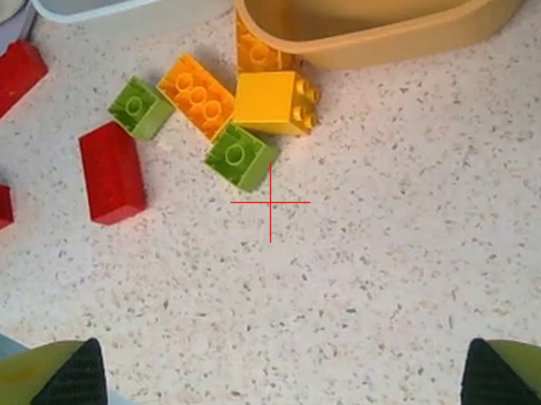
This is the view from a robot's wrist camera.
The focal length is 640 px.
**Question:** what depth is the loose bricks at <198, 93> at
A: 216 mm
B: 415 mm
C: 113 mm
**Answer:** B

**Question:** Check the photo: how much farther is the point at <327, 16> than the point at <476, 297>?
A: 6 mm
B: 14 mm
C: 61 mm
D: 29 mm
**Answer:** C

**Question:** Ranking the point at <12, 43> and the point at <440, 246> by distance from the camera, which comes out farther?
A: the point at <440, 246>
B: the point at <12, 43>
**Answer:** B

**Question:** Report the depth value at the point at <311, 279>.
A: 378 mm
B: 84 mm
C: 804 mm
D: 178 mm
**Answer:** A

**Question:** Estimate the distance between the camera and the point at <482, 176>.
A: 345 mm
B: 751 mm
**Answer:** A

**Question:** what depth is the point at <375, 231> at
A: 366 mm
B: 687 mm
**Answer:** A

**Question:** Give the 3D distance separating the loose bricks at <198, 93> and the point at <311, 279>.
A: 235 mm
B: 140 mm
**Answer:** B

